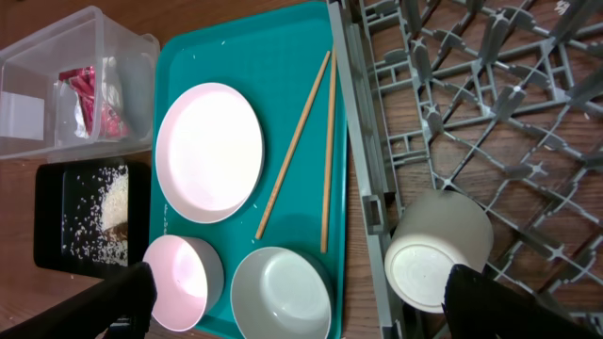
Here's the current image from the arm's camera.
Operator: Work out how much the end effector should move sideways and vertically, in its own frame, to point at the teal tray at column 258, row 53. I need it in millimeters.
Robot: Left 55 mm, up 43 mm.
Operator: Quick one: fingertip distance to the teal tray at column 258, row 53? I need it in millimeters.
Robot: About 358 mm.
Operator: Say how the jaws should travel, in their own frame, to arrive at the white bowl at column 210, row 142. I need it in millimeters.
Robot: Left 124 mm, down 72 mm, forward 325 mm.
